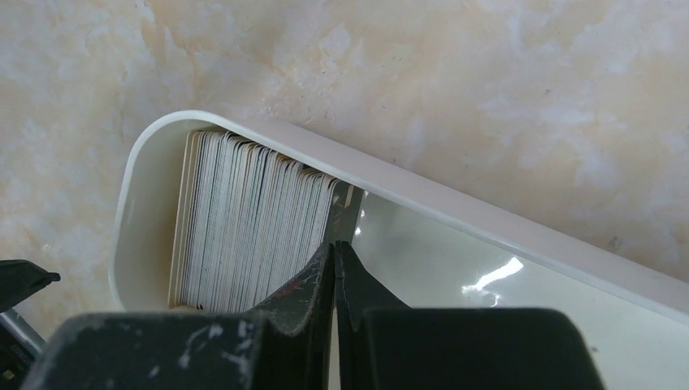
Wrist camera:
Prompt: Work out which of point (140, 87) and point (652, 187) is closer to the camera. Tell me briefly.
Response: Point (652, 187).

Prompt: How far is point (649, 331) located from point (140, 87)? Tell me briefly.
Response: Straight line: 317 mm.

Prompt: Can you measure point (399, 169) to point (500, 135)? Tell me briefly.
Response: roughly 53 mm

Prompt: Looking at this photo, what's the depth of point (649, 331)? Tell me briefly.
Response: The camera is 178 mm from point (649, 331).

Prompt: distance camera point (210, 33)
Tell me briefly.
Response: Depth: 200 mm.

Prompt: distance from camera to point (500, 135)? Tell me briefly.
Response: Looks like 176 mm.

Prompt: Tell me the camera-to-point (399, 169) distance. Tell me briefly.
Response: It's about 186 mm away.

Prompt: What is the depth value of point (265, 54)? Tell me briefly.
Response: I'd say 195 mm.

